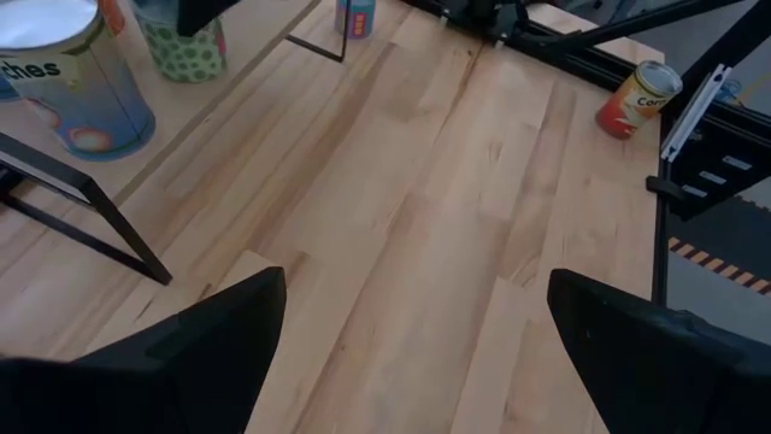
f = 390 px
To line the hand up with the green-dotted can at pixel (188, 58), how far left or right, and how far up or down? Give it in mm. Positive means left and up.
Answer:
176, 73
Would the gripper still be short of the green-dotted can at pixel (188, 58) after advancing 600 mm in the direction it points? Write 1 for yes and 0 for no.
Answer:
0
